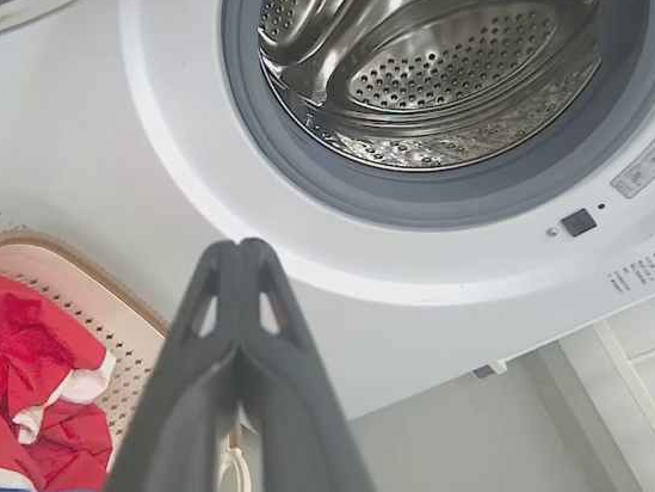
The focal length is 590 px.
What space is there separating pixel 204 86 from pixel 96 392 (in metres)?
0.292

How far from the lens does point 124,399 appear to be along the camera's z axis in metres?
0.591

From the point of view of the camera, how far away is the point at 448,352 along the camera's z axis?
630 millimetres

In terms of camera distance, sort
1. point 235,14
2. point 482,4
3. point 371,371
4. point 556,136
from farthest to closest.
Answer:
point 482,4 > point 371,371 > point 556,136 > point 235,14

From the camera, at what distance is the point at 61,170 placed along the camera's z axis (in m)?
0.523

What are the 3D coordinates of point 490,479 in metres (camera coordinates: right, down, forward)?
(0.331, 0.481, 1.262)

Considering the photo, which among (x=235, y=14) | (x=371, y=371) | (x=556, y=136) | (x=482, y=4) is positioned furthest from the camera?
(x=482, y=4)

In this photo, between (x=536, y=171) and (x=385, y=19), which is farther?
(x=385, y=19)

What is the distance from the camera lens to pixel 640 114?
0.478 meters

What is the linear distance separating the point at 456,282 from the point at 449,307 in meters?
0.025

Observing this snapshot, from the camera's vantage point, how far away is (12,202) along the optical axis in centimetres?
55.2

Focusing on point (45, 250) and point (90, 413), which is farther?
point (90, 413)

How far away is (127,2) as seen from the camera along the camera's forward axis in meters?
0.433

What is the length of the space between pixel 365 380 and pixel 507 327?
167mm

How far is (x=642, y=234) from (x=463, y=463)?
0.812 meters

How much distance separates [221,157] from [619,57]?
333 millimetres

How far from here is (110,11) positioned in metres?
0.429

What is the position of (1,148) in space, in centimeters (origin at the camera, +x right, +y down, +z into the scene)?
(-30.6, -9.1, 51.4)

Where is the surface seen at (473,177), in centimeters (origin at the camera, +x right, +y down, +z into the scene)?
(13.1, -6.3, 55.0)

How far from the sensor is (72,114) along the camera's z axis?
0.485m

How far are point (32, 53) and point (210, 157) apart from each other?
0.567 feet

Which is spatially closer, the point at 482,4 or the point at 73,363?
the point at 73,363

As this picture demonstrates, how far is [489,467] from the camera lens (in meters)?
1.290
